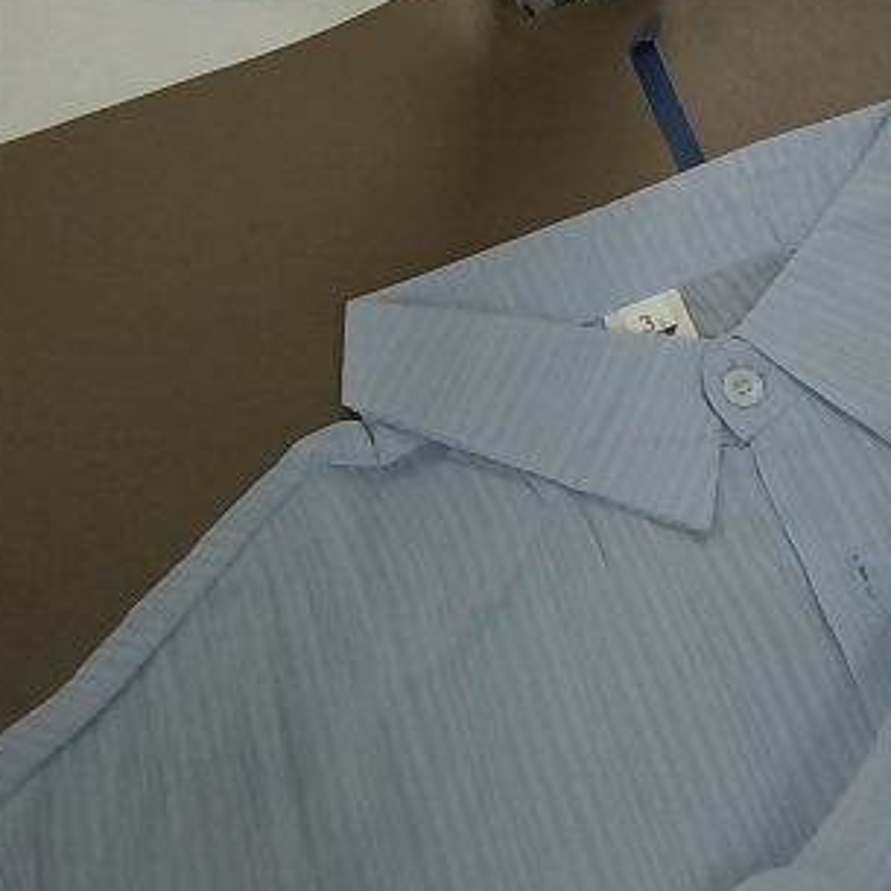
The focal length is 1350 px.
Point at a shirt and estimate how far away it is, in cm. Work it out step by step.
Position in the image: (553, 638)
Edges: (381, 295), (829, 811)
Apparent span = sqrt((829 - 381)^2 + (811 - 295)^2) = 683 px
Physical span: about 20.7 cm
Distance = focal length * physical span / apparent span = 1350 * 20.7 / 683 = 40.9 cm
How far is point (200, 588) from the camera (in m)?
0.407
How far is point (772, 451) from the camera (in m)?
0.401
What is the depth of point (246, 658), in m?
0.393
